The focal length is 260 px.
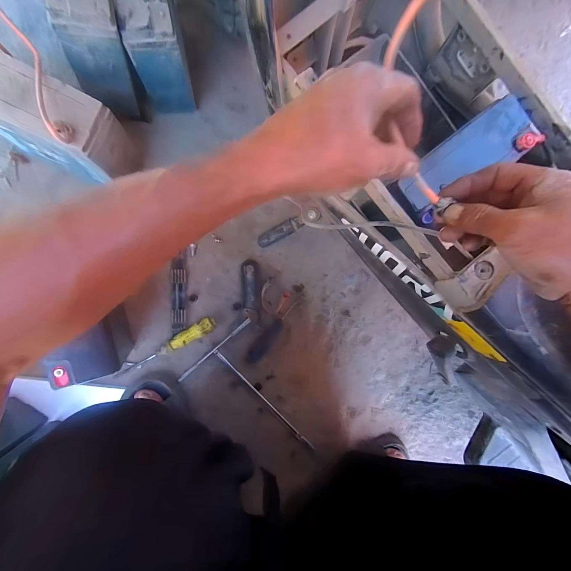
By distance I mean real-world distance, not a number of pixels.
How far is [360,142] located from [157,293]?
46.2 centimetres

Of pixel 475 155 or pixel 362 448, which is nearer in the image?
pixel 475 155

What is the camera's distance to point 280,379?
0.54 meters

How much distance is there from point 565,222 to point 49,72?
75.0 centimetres

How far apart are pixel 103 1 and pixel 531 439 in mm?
835

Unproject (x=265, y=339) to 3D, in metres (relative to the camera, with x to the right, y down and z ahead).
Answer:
(-0.040, 0.109, 0.529)

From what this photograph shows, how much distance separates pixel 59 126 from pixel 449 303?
0.53 m

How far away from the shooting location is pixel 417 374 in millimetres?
601

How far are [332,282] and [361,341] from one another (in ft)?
0.48

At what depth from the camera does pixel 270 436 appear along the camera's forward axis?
52.1cm

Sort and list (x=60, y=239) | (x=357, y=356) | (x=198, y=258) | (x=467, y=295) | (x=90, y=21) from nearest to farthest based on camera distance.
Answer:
1. (x=60, y=239)
2. (x=467, y=295)
3. (x=90, y=21)
4. (x=198, y=258)
5. (x=357, y=356)

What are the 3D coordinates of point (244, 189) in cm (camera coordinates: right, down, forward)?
(-2.5, -6.0, 16.2)

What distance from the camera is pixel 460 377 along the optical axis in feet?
1.40

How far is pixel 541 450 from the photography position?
0.38m

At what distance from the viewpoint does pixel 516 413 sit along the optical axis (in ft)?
1.23

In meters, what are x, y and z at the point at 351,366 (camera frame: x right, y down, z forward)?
(0.145, 0.176, 0.570)

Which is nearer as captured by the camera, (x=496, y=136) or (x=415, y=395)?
(x=496, y=136)

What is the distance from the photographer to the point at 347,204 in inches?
13.95

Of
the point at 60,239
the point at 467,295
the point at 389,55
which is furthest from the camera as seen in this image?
the point at 467,295

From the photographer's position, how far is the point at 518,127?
300 millimetres

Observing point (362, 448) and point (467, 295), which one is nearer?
point (467, 295)

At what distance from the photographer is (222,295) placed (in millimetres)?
528

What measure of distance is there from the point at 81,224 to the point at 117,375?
41.6 cm
